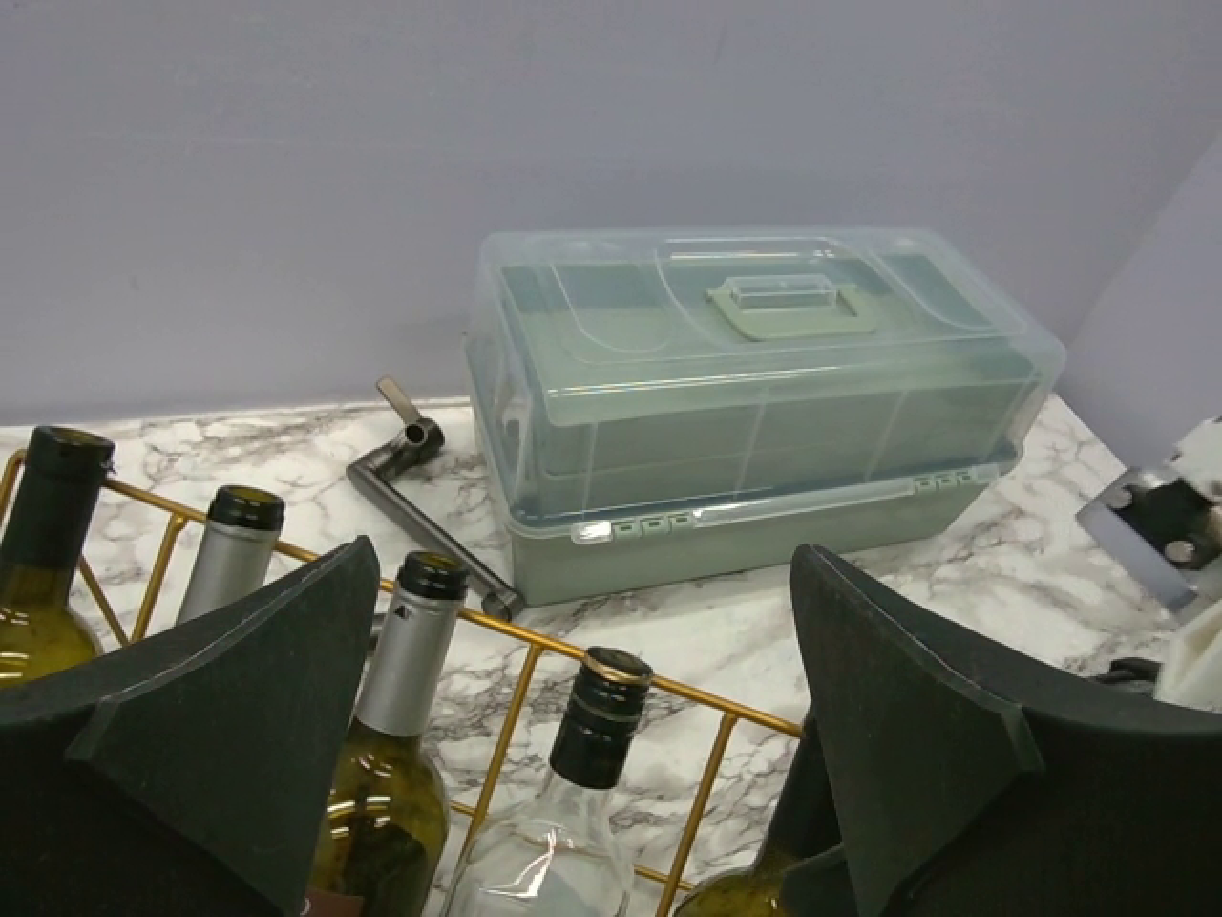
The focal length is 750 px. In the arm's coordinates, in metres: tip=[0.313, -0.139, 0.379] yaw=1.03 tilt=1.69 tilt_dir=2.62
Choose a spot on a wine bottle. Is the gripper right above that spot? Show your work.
Wine bottle: pixel (548, 858)
Going straight down, the gripper lands at: (518, 878)
Error right in the image: about 0.011 m
Error up in the image: about 0.007 m
Image right, in the arm's axes = (cos(yaw), sin(yaw)) = (cos(1.03), sin(1.03)) = (0.515, 0.857)
Image up, in the arm's axes = (-sin(yaw), cos(yaw)) = (-0.857, 0.515)
Move = error right * image right + error up * image up = 0.011 * (0.515, 0.857) + 0.007 * (-0.857, 0.515) = (0.000, 0.013) m
Target = tip + move = (0.313, -0.139) + (0.000, 0.013) = (0.313, -0.126) m
Distance to move = sqrt(0.000^2 + 0.013^2) = 0.013 m
Lined up (within 0.02 m)? 0.013 < 0.02, so yes
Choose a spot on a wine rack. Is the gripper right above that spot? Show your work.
Wine rack: pixel (180, 516)
Going straight down, the gripper lands at: (518, 878)
Error right in the image: about -0.162 m
Error up in the image: about 0.129 m
Image right, in the arm's axes = (cos(yaw), sin(yaw)) = (cos(1.03), sin(1.03)) = (0.515, 0.857)
Image up, in the arm's axes = (-sin(yaw), cos(yaw)) = (-0.857, 0.515)
Move = error right * image right + error up * image up = -0.162 * (0.515, 0.857) + 0.129 * (-0.857, 0.515) = (-0.194, -0.072) m
Target = tip + move = (0.313, -0.139) + (-0.194, -0.072) = (0.119, -0.211) m
Distance to move = sqrt((-0.194)^2 + (-0.072)^2) = 0.207 m
Lined up (within 0.02 m)? 0.207 >= 0.02, so no
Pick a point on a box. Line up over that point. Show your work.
Box: pixel (701, 402)
Going straight down, the gripper lands at: (518, 878)
Error right in the image: about 0.085 m
Error up in the image: about 0.262 m
Image right, in the arm's axes = (cos(yaw), sin(yaw)) = (cos(1.03), sin(1.03)) = (0.515, 0.857)
Image up, in the arm's axes = (-sin(yaw), cos(yaw)) = (-0.857, 0.515)
Move = error right * image right + error up * image up = 0.085 * (0.515, 0.857) + 0.262 * (-0.857, 0.515) = (-0.181, 0.208) m
Target = tip + move = (0.313, -0.139) + (-0.181, 0.208) = (0.132, 0.069) m
Distance to move = sqrt((-0.181)^2 + 0.208^2) = 0.276 m
Already lined up (within 0.02 m)? 0.276 >= 0.02, so no
